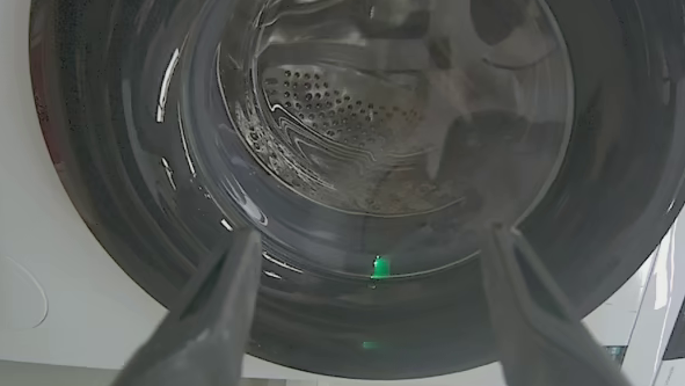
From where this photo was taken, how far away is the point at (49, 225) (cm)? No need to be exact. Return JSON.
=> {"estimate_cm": 54}
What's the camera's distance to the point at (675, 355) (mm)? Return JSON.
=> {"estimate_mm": 543}
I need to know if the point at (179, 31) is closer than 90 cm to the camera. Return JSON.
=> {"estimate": true}
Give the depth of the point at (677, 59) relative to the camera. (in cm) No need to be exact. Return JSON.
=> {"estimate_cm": 36}
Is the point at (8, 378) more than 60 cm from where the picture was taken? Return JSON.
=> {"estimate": true}
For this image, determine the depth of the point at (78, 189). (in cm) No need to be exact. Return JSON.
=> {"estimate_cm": 47}
